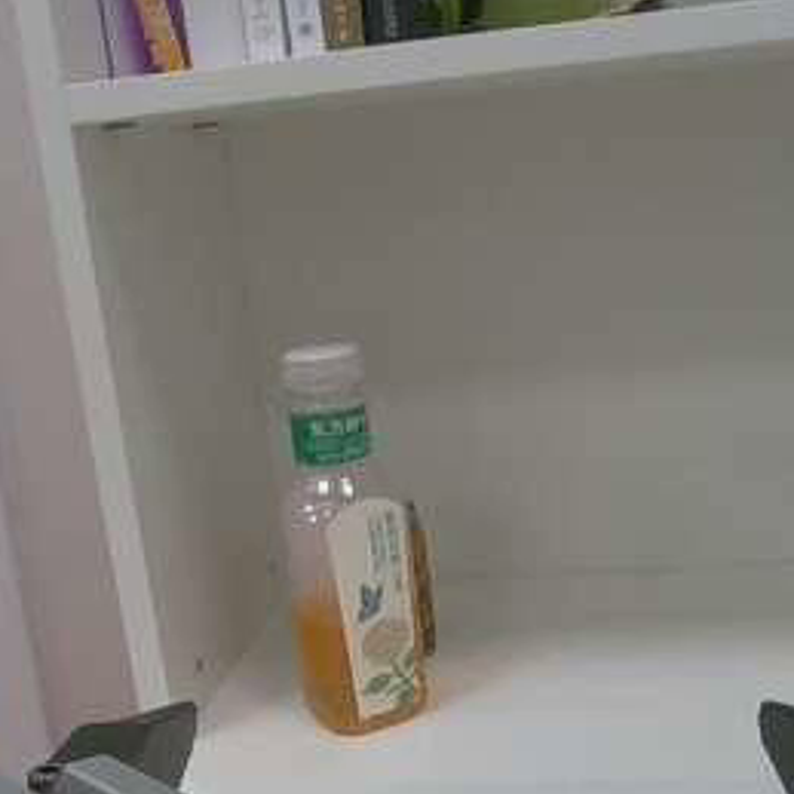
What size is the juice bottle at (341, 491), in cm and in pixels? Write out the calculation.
Actual span ≈ 20.5 cm
Edge pixels: (324, 344), (370, 731)
Span in the image = √((370 - 324)² + (731 - 344)²) = 390 px
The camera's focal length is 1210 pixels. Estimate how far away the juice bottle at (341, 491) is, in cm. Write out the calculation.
Distance from the camera = focal length × actual span / span in the image = 1210 × 20.5 / 390 = 63.6 cm
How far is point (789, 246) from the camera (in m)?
0.761
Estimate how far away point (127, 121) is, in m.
0.596
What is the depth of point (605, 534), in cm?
82.9
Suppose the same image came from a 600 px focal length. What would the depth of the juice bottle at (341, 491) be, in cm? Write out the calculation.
Distance from the camera = focal length × actual span / span in the image = 600 × 20.5 / 390 = 31.5 cm
